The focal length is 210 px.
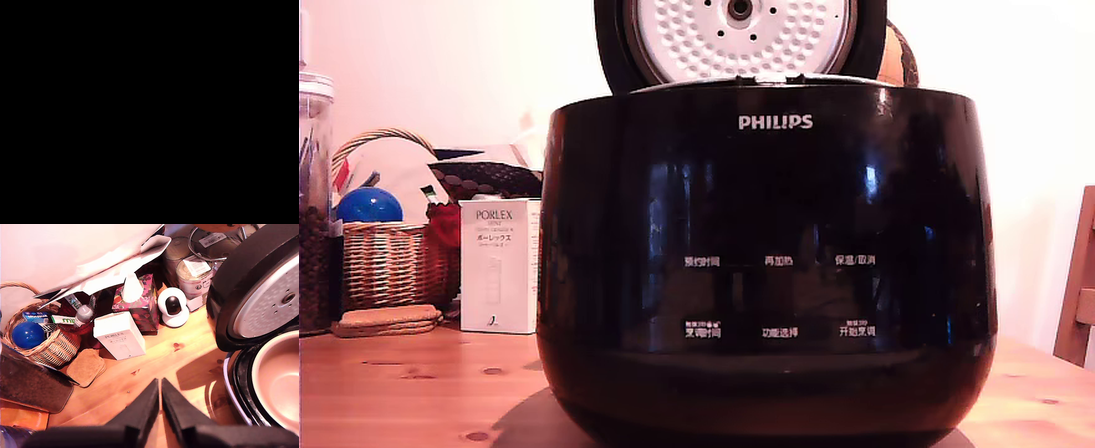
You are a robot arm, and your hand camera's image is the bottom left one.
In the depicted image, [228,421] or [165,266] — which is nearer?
[228,421]

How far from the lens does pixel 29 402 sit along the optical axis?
19.30 inches

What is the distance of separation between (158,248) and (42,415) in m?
0.551

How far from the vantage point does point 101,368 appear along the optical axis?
63.5cm

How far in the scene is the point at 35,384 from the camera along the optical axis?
495mm

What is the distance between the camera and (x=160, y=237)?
52.0cm

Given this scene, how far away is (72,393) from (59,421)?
0.274 ft

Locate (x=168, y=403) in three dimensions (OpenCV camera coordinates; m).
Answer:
(0.008, 0.032, 0.097)

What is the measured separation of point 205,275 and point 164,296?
0.409 ft

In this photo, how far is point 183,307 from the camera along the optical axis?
0.612 m

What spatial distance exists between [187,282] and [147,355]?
24.2cm

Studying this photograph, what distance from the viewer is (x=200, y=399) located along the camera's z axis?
532 mm

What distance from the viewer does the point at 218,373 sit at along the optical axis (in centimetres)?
55.2

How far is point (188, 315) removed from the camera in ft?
2.139

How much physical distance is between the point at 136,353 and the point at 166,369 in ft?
0.332

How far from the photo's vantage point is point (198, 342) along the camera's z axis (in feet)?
2.010

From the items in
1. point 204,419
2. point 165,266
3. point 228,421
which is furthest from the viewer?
point 165,266

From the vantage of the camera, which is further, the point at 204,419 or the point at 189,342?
the point at 189,342

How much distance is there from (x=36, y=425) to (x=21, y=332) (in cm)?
25.8

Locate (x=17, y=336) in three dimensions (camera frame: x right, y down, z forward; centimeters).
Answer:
(-36.9, 0.4, 58.8)

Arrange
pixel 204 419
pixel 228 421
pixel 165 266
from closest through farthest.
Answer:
pixel 204 419, pixel 228 421, pixel 165 266

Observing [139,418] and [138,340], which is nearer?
[139,418]

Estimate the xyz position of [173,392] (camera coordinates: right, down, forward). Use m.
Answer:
(0.012, 0.029, 0.108)
